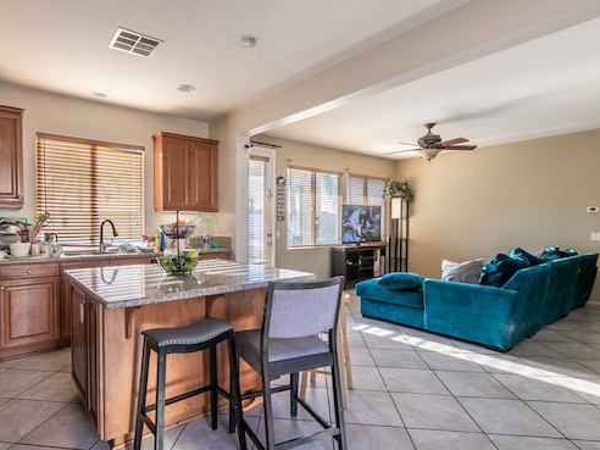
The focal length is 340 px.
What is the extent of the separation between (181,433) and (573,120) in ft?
21.3

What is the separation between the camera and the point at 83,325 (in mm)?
2057

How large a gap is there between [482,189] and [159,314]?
6.82 metres

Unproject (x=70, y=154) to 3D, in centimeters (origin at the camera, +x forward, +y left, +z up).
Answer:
(385, 275, 84)

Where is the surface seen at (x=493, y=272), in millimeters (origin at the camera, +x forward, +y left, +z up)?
(3900, -2031, -513)

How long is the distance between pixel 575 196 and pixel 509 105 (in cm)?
257

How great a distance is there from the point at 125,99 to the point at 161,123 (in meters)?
0.69

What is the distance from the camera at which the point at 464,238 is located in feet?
24.1

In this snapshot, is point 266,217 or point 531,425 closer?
point 531,425

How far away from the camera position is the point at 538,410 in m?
2.61

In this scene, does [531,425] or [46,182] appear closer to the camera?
[531,425]

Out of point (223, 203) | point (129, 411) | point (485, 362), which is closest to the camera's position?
point (129, 411)

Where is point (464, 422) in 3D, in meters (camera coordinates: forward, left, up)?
(2.39, -1.07, -1.32)

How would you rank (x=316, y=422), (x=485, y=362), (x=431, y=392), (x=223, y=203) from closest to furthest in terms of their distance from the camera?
1. (x=316, y=422)
2. (x=431, y=392)
3. (x=485, y=362)
4. (x=223, y=203)

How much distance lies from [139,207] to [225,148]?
1.41 meters

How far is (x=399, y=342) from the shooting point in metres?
3.95

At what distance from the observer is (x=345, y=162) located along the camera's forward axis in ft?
24.1

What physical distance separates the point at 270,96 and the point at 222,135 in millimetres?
1103

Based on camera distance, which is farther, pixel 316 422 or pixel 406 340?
pixel 406 340

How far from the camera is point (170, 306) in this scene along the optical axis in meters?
2.06

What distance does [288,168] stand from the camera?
6.28 meters

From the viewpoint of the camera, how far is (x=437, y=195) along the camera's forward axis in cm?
773

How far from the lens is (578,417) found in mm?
2548
